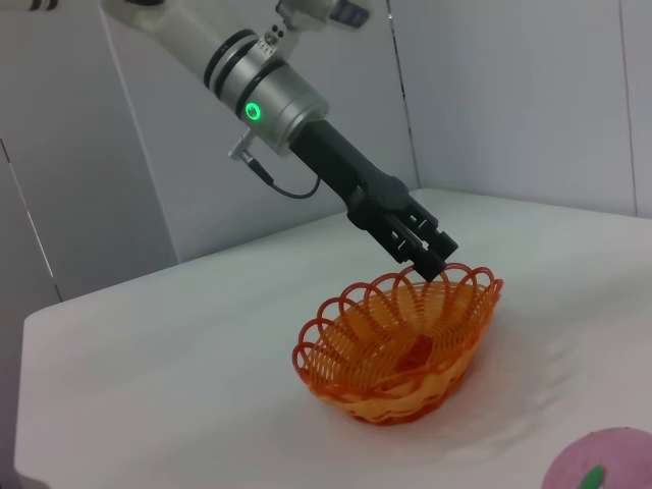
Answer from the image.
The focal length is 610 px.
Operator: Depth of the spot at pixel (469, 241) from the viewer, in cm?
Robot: That's 66.5 cm.
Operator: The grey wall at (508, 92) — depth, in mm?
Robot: 751 mm.
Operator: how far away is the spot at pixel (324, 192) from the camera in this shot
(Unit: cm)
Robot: It's 93.7 cm away.
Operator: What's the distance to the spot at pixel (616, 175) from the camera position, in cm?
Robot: It's roughly 64.3 cm from the lens.
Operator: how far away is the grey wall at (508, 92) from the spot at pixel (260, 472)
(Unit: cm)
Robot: Looks like 57.0 cm.
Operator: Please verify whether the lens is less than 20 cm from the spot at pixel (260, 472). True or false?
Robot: false
